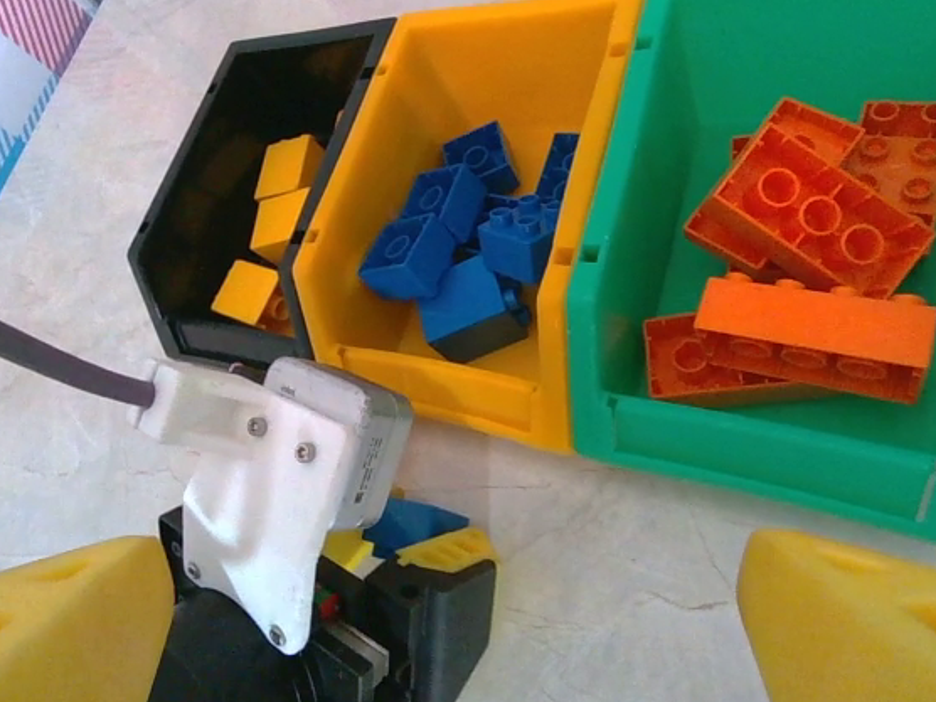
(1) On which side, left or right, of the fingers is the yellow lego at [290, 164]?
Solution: Left
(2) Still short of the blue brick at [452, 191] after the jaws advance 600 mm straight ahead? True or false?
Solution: False
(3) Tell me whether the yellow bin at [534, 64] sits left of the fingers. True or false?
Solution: False
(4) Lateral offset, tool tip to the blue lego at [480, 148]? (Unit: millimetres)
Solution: Right by 17 mm
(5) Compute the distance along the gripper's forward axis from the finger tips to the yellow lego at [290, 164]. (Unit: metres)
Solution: 0.315 m
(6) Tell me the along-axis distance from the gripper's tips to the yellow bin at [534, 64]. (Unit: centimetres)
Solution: 24.7 cm
